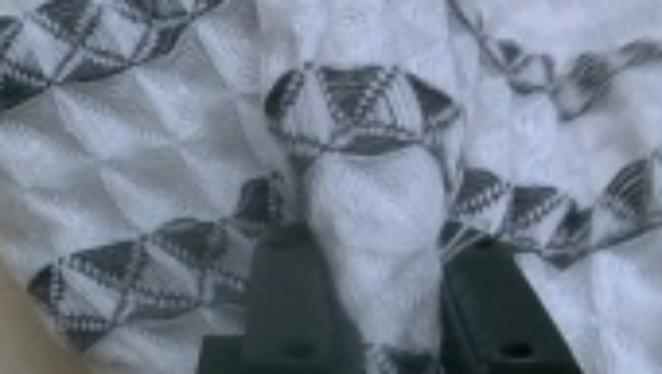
How far into the scene is the patterned cloth at pixel (325, 138), counting from the camera? 86 millimeters
How far into the scene is pixel (367, 177), counting from the camera? 87 millimeters
How far into the scene is pixel (196, 220), counting from the camera? 94 millimeters
How far into the scene is pixel (282, 134), counting from the camera? 88 millimeters
How far into the scene is pixel (99, 360), counting from the camera? 95 millimeters
